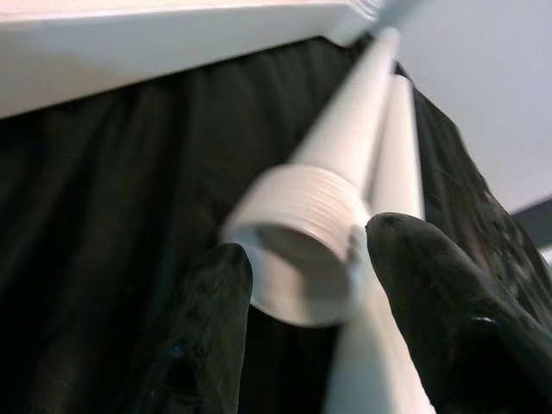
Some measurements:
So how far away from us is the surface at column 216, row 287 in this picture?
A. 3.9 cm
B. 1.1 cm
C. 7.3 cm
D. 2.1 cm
C
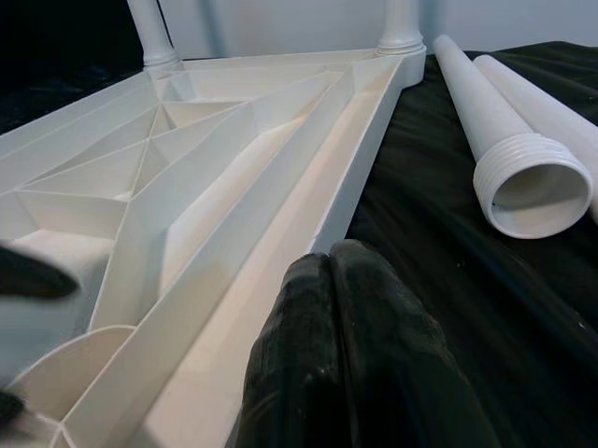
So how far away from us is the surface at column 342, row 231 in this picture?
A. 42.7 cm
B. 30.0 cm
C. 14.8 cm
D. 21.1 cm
D
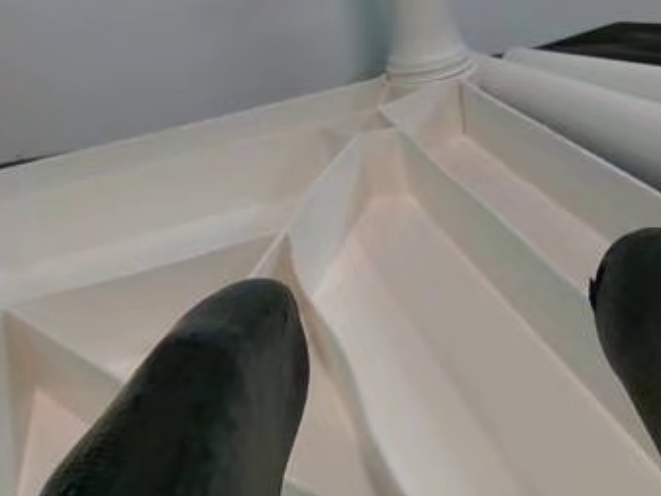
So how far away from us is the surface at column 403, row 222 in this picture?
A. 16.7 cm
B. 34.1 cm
B
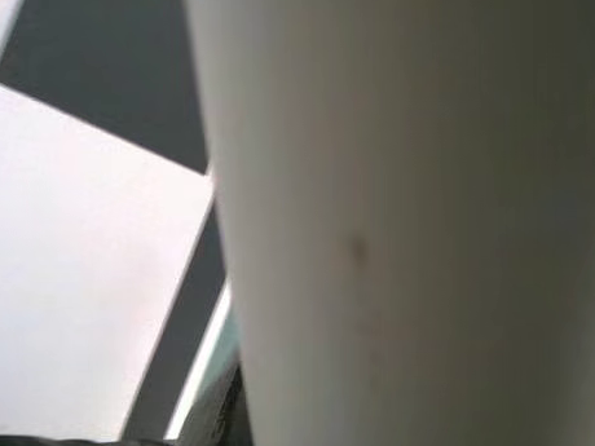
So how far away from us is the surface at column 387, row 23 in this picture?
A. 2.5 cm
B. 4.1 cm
B
